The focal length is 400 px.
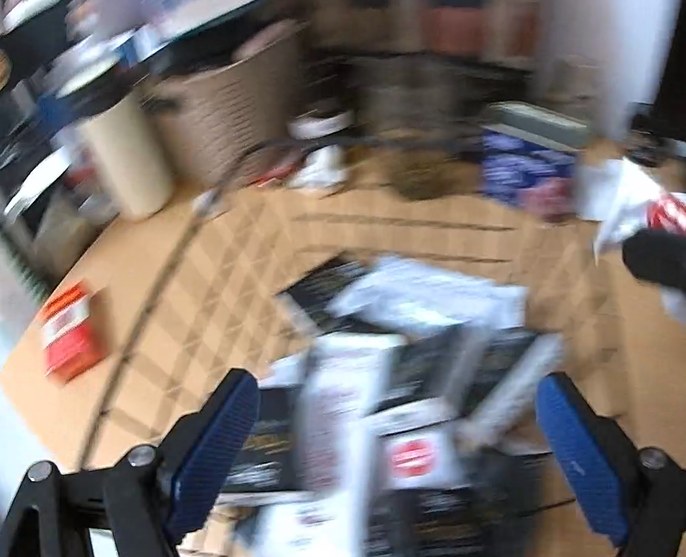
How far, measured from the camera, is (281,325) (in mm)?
302

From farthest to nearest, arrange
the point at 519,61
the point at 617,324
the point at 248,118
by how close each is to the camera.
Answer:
the point at 248,118
the point at 519,61
the point at 617,324

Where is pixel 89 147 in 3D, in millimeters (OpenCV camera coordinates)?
(-266, -129, 334)

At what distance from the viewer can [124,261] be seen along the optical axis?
372 millimetres

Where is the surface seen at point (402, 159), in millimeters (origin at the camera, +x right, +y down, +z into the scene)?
(51, -104, 334)

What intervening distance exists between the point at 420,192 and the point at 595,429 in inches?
12.20

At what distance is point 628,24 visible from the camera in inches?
11.69

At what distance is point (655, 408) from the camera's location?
20.7cm

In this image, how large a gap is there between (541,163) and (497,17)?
0.451 ft

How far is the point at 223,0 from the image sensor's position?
276mm

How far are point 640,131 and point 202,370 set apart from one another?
1.716ft

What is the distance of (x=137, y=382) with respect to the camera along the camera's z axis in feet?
0.93

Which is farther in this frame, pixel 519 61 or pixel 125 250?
pixel 125 250

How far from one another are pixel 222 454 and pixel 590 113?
474mm

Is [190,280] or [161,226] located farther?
[161,226]

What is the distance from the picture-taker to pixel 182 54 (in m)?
0.29

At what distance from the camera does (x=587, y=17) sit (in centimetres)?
31.8

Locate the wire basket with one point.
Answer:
[245, 239]
